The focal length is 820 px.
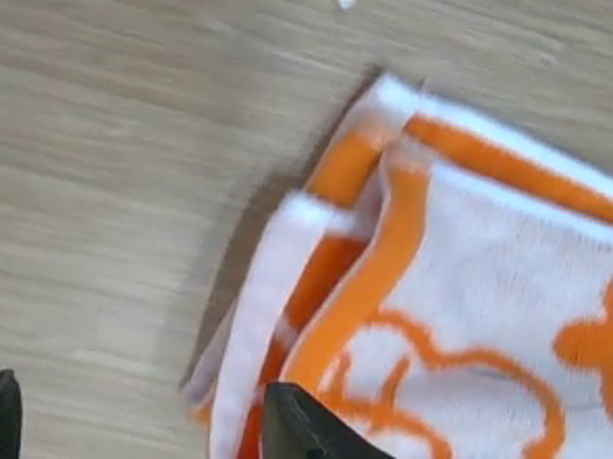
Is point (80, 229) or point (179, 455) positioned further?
point (179, 455)

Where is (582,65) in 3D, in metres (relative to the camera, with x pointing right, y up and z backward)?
(0.080, 0.048, -0.262)

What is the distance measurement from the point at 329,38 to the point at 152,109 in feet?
0.178

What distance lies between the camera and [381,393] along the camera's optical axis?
28.1 cm

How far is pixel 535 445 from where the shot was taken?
0.988 ft

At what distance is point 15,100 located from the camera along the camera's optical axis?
228 millimetres

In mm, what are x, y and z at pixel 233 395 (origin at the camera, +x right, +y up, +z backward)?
(-24, -55, -268)

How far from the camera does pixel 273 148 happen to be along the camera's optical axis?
0.816ft

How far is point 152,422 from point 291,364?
0.052 m

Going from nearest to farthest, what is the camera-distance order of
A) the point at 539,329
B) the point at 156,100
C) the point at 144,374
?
1. the point at 156,100
2. the point at 144,374
3. the point at 539,329

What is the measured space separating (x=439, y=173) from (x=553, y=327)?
7.1cm

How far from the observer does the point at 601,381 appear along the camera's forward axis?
0.298 meters

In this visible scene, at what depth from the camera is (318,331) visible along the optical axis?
0.858 feet

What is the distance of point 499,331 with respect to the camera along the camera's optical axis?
28.3 cm

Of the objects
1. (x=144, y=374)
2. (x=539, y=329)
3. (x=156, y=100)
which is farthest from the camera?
(x=539, y=329)

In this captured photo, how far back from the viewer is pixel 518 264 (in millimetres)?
276

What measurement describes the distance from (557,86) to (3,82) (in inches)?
6.43

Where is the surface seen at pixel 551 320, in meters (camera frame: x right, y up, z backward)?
(0.080, -0.031, -0.285)

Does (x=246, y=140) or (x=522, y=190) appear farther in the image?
(x=522, y=190)

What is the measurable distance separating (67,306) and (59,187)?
39 mm

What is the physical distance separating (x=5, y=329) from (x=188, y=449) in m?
0.076

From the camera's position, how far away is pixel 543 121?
26.4cm

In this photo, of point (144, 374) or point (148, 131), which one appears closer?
point (148, 131)
